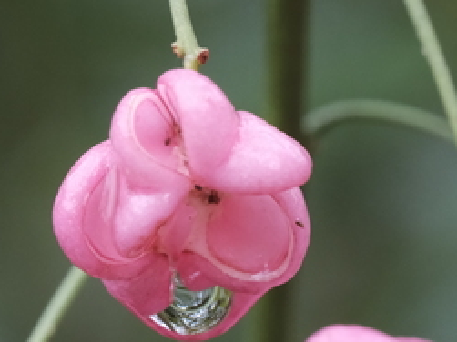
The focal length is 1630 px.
Not the length, the width: how wide is the pink flower at x=186, y=206?
Answer: Something like 1.2 centimetres.
